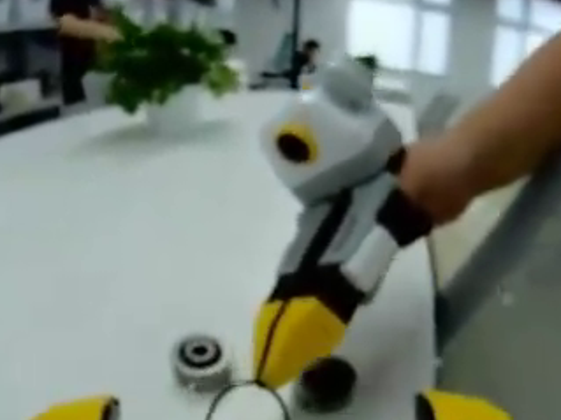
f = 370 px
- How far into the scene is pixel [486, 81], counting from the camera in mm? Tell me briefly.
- 4180 millimetres from the camera.
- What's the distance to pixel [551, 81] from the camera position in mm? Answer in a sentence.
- It's 226 millimetres away.
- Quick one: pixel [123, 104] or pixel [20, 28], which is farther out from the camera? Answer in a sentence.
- The more distant is pixel [20, 28].
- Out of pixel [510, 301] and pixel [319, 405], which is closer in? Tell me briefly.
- Should be pixel [319, 405].
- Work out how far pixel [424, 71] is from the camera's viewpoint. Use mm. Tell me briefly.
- Maybe 4391 millimetres.
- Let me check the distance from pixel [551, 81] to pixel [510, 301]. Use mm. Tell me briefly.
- Roughly 182 millimetres.
